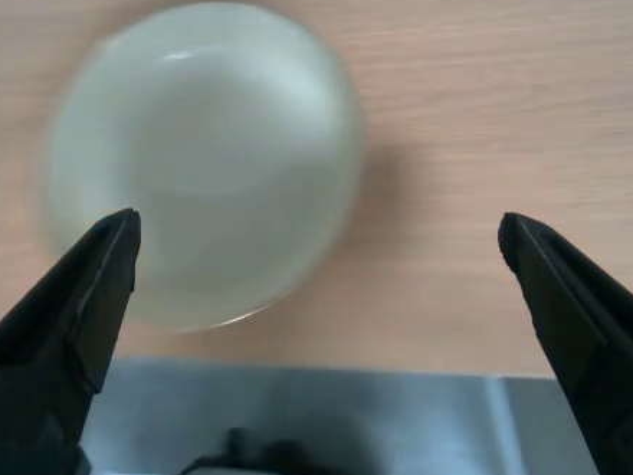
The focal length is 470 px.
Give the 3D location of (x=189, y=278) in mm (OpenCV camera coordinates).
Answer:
(-56, 18, 208)

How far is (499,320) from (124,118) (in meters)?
0.20

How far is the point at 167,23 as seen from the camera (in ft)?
0.81

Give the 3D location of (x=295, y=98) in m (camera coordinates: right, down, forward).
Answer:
(-0.010, -0.066, 0.226)

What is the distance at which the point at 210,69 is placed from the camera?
0.776ft

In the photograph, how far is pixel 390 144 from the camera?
8.44 inches

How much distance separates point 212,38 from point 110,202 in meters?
0.10

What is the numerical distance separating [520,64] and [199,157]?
0.15 metres

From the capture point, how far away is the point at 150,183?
0.22m

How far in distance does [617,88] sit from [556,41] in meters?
0.03

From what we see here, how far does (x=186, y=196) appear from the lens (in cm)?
22.0

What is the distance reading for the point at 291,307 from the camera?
201 millimetres

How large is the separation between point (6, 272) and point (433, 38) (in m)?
0.23

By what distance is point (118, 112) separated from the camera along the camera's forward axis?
237 millimetres

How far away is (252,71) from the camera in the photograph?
233 mm

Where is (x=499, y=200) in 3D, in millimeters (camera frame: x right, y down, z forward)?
(77, -15, 202)

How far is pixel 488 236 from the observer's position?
0.20m

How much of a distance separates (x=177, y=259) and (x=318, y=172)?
0.247ft
